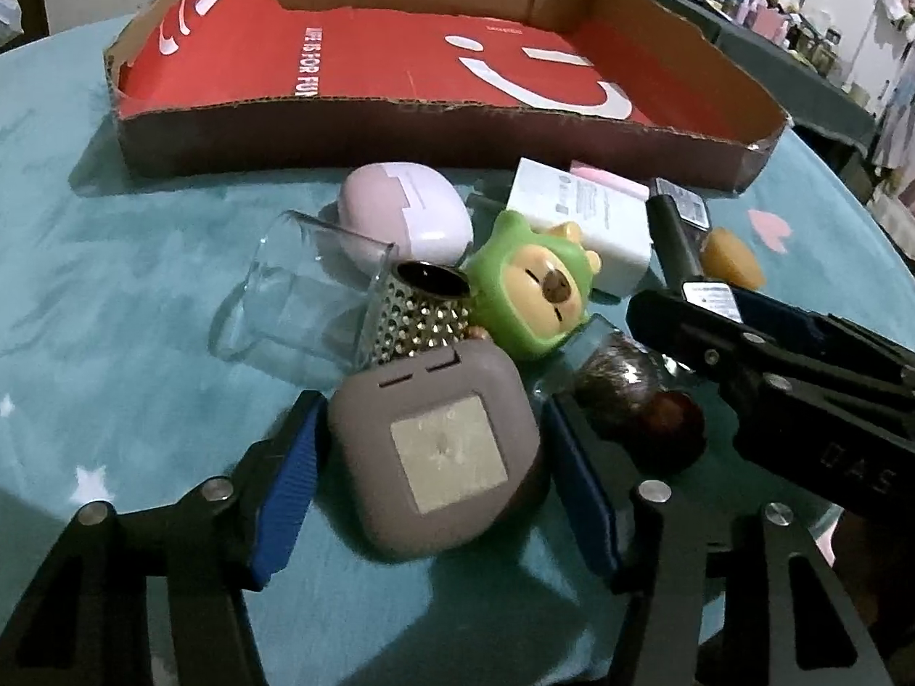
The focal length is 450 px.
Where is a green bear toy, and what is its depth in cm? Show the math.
Pixel: (532, 280)
Edges: (480, 248), (586, 319)
Apparent size = √((586 − 480)² + (319 − 248)²) = 128 px
Real size ≈ 3.9 cm
Distance = focal length × real size / apparent size = 450 × 3.9 / 128 = 13.7 cm
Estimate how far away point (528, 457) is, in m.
0.098
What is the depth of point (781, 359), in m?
0.090
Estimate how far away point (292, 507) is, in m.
0.080
